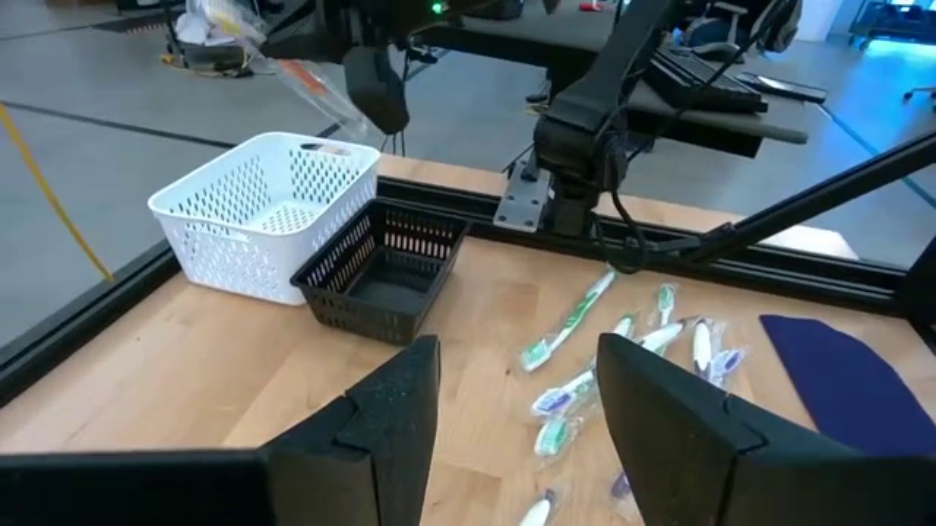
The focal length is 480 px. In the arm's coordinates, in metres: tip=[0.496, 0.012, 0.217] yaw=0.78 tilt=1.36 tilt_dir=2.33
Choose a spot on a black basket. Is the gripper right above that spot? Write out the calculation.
Black basket: pixel (372, 278)
Where the gripper would land: below the picture
Offset right in the picture ≈ -0.092 m
Offset up in the picture ≈ 0.311 m
Picture right, in the arm's axes = (cos(yaw), sin(yaw)) = (cos(0.78), sin(0.78)) = (0.711, 0.703)
Picture up, in the arm's axes = (-sin(yaw), cos(yaw)) = (-0.703, 0.711)
Move = offset right × picture right + offset up × picture up = -0.092 × (0.711, 0.703) + 0.311 × (-0.703, 0.711) = (-0.284, 0.156) m
New position = tip + move = (0.496, 0.012) + (-0.284, 0.156) = (0.212, 0.168) m
Length of the move = √((-0.284)² + 0.156²) = 0.324 m
Lined up (within 0.02 m)? 0.324 ≥ 0.02, so no
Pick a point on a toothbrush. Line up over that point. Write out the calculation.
Toothbrush: pixel (537, 352)
Where the gripper would land: below the picture
Offset right in the picture ≈ 0.062 m
Offset up in the picture ≈ 0.215 m
Picture right, in the arm's axes = (cos(yaw), sin(yaw)) = (cos(0.78), sin(0.78)) = (0.711, 0.703)
Picture up, in the arm's axes = (-sin(yaw), cos(yaw)) = (-0.703, 0.711)
Move = offset right × picture right + offset up × picture up = 0.062 × (0.711, 0.703) + 0.215 × (-0.703, 0.711) = (-0.107, 0.196) m
New position = tip + move = (0.496, 0.012) + (-0.107, 0.196) = (0.389, 0.208) m
Length of the move = √((-0.107)² + 0.196²) = 0.223 m
Lined up already (within 0.02 m)? 0.223 ≥ 0.02, so no
